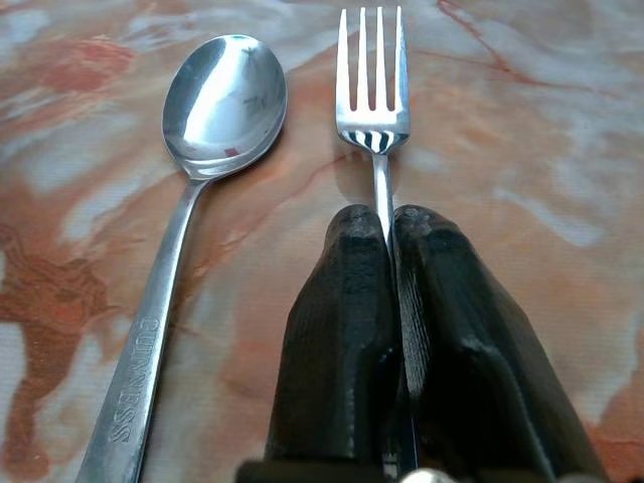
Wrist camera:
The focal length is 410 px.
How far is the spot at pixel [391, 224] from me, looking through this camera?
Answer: That's 9.9cm.
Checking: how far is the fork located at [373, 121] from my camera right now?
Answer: 11.9cm from the camera.
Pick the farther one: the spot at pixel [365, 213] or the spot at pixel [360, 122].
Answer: The farther one is the spot at pixel [360, 122].
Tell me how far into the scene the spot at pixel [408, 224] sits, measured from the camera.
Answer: 8.4cm or so.
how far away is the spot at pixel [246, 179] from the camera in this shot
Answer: The depth is 12.1cm.
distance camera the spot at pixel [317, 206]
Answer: 11.8cm.
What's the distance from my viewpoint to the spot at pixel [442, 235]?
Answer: I'd estimate 7.3cm.
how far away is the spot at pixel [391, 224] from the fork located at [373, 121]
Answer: It comes to 3.7cm.
